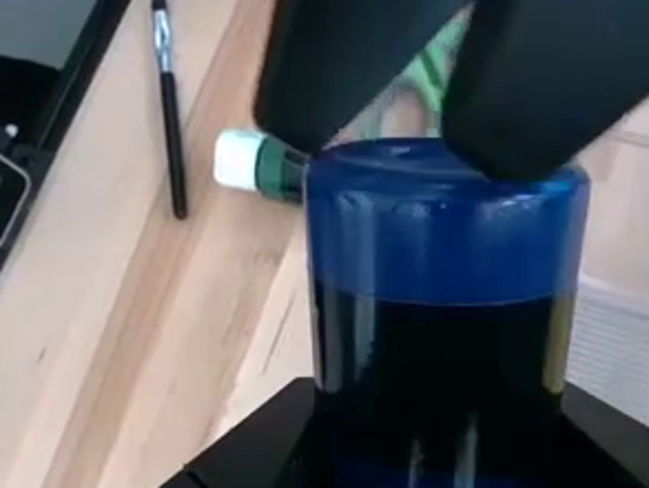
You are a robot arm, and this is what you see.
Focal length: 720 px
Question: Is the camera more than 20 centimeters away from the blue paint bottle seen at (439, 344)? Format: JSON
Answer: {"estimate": false}

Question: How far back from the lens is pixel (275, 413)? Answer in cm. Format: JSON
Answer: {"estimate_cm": 9.1}

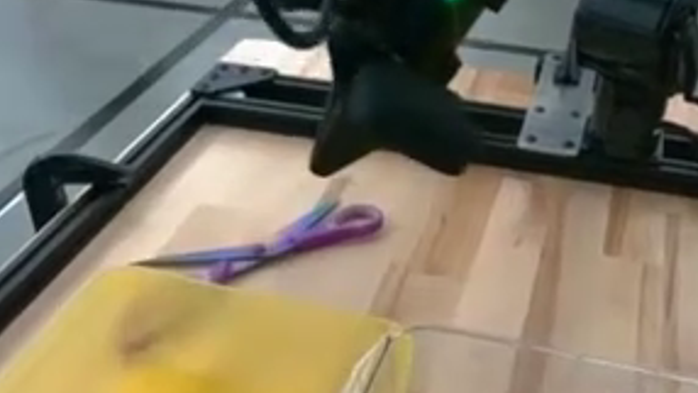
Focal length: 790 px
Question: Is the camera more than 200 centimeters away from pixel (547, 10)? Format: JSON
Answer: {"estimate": true}

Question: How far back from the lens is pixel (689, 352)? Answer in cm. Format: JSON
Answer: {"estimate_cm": 47.6}

